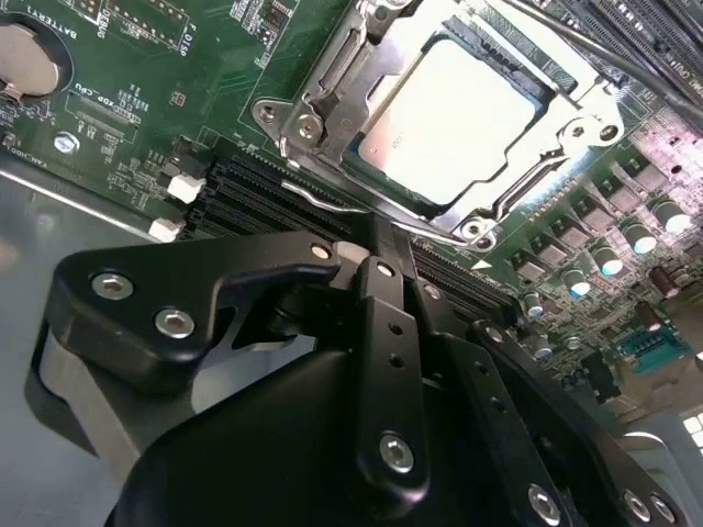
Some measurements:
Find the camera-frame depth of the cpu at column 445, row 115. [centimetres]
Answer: 13.1 centimetres
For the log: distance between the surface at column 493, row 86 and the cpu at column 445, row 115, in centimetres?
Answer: 1.6 centimetres
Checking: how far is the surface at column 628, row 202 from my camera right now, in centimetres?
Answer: 15.1 centimetres
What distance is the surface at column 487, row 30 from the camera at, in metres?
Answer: 0.117 metres
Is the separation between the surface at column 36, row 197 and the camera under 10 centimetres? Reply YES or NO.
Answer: NO
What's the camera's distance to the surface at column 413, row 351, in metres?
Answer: 0.087 metres
